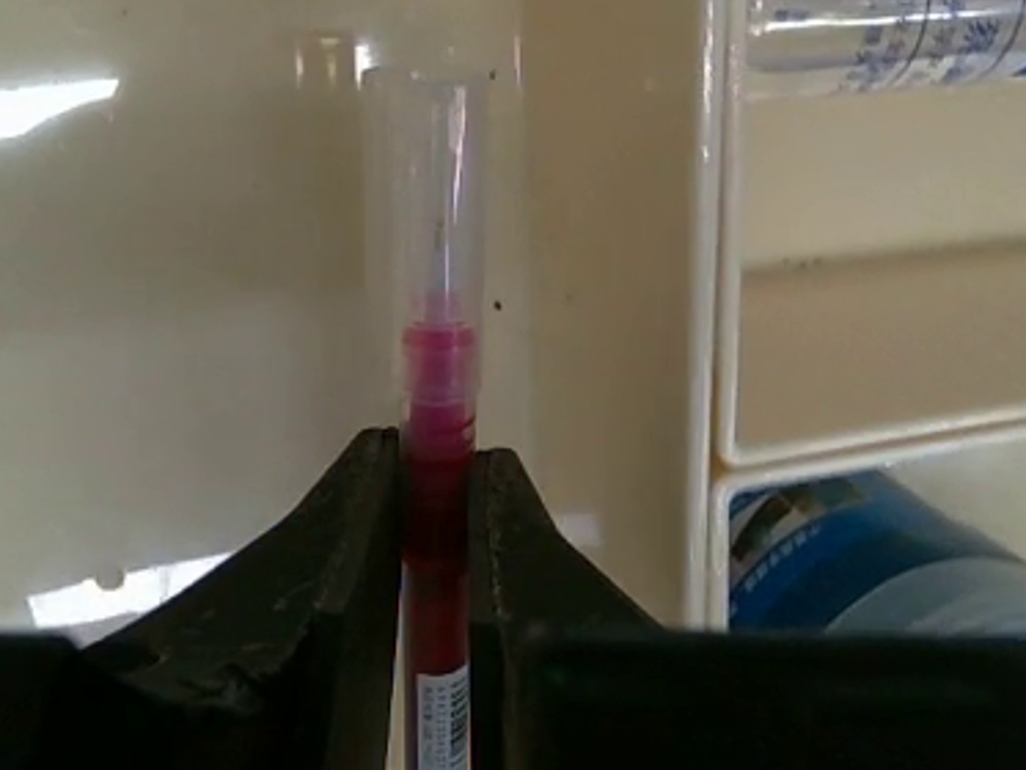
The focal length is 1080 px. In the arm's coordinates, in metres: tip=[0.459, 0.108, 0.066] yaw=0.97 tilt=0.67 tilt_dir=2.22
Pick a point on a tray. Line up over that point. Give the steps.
Tray: at (94, 361)
Where the gripper would land: (434, 463)
Offset right in the picture: about -0.048 m
Offset up in the picture: about 0.005 m
Picture right, in the arm's axes = (cos(yaw), sin(yaw)) = (cos(0.97), sin(0.97)) = (0.565, 0.825)
Picture up, in the arm's axes = (-sin(yaw), cos(yaw)) = (-0.825, 0.565)
Move = offset right * picture right + offset up * picture up = -0.048 * (0.565, 0.825) + 0.005 * (-0.825, 0.565) = (-0.031, -0.037) m
Goal = tip + move = (0.459, 0.108) + (-0.031, -0.037) = (0.428, 0.071) m
Distance to move = sqrt((-0.031)^2 + (-0.037)^2) = 0.048 m
Lined up to begin with (within 0.02 m)? 0.048 >= 0.02, so no
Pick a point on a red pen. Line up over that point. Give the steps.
Red pen: at (435, 397)
Where the gripper would land: (434, 463)
Offset right in the picture: about -0.001 m
Offset up in the picture: about 0.012 m
Picture right, in the arm's axes = (cos(yaw), sin(yaw)) = (cos(0.97), sin(0.97)) = (0.565, 0.825)
Picture up, in the arm's axes = (-sin(yaw), cos(yaw)) = (-0.825, 0.565)
Move = offset right * picture right + offset up * picture up = -0.001 * (0.565, 0.825) + 0.012 * (-0.825, 0.565) = (-0.010, 0.006) m
Goal = tip + move = (0.459, 0.108) + (-0.010, 0.006) = (0.449, 0.114) m
Distance to move = sqrt((-0.010)^2 + 0.006^2) = 0.012 m
Lined up to begin with (within 0.02 m)? 0.012 < 0.02, so yes
